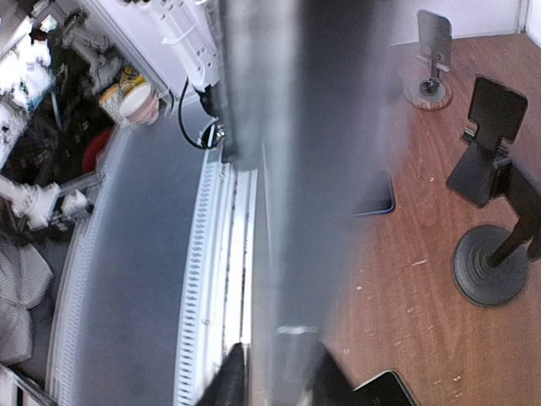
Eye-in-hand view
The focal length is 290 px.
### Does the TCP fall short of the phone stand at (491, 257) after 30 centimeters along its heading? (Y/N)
N

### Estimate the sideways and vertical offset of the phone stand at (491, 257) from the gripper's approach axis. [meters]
right 0.26 / down 0.09

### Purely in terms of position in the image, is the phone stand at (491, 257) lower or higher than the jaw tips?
higher

